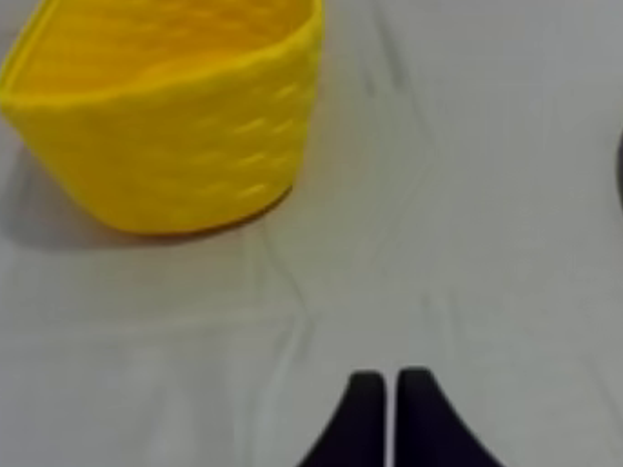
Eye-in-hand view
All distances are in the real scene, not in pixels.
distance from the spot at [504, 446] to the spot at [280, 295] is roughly 14.9 cm
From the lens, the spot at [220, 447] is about 32.5 cm away.
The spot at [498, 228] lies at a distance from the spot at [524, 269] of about 3.5 cm.
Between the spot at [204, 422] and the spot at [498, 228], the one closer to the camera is the spot at [204, 422].
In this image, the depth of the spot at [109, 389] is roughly 35.9 cm.
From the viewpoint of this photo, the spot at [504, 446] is 30.3 cm away.
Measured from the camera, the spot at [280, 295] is 38.9 cm away.
